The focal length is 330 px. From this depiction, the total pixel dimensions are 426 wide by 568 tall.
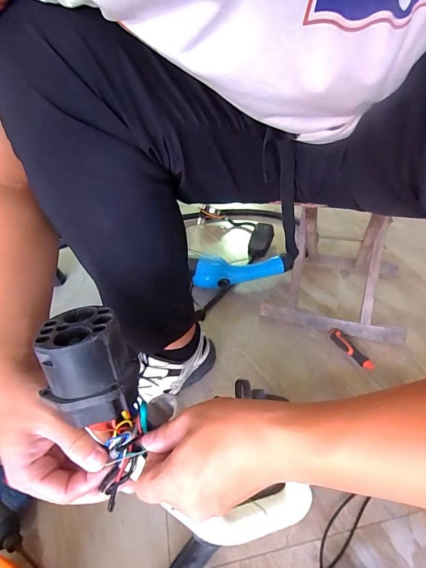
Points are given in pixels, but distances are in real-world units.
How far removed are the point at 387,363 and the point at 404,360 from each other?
0.098ft

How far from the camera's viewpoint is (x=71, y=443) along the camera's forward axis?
0.28 metres

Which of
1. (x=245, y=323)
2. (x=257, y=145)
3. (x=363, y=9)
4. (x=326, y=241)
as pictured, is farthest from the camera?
(x=326, y=241)

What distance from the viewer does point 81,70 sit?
0.24 metres

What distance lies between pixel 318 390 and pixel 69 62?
0.54 metres

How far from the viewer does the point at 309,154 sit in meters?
0.42

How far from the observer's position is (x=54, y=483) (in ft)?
0.88

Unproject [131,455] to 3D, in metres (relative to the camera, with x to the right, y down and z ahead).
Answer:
(-0.071, 0.149, 0.292)

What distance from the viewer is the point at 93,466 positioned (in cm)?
27.7

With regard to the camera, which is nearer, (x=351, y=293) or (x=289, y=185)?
(x=289, y=185)

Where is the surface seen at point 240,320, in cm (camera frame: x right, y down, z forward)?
(6.0, 7.9, 72.0)

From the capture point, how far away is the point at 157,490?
0.23m

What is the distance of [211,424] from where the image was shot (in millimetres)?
234

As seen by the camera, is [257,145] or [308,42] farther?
[257,145]

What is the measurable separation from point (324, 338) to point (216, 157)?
0.43 meters

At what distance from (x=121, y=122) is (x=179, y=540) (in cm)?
47.2

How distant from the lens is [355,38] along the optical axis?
0.19 metres

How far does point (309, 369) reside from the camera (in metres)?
0.59

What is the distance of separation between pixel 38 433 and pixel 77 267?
0.39 m

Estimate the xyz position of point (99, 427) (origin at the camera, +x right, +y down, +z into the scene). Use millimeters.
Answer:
(-93, 118, 275)

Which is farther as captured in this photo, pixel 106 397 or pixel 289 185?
pixel 289 185

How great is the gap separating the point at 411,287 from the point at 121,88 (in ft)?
2.34

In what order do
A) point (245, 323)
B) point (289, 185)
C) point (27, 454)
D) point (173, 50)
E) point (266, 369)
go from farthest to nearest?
point (245, 323) > point (266, 369) > point (289, 185) > point (27, 454) > point (173, 50)
